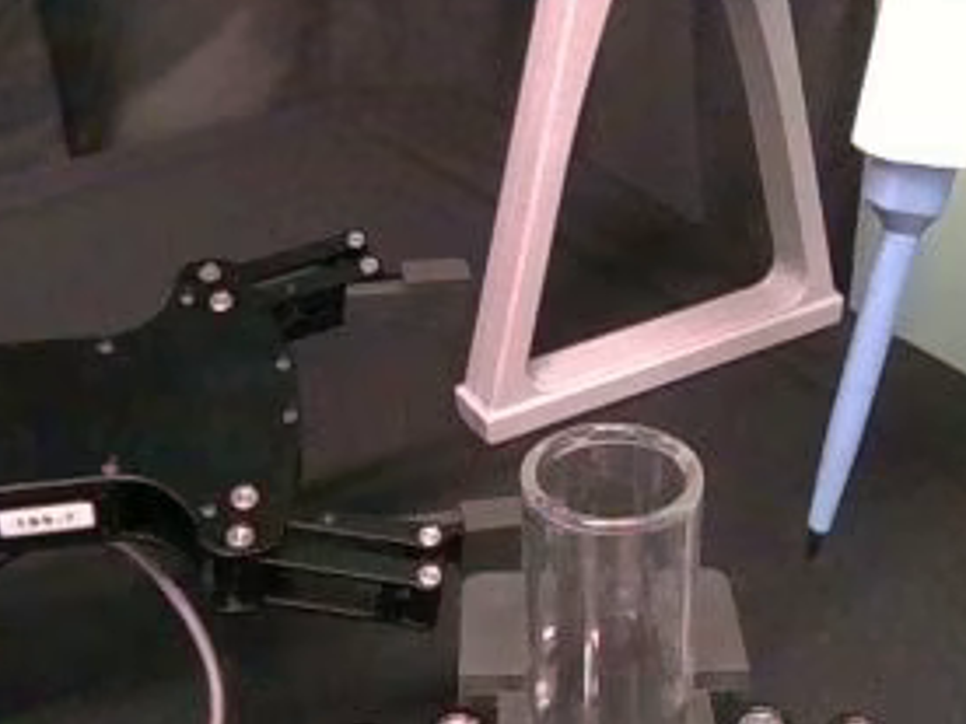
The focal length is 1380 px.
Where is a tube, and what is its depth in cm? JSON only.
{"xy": [614, 487], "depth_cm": 14.4}
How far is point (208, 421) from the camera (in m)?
0.323
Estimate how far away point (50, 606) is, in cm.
43.0
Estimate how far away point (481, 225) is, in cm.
66.6
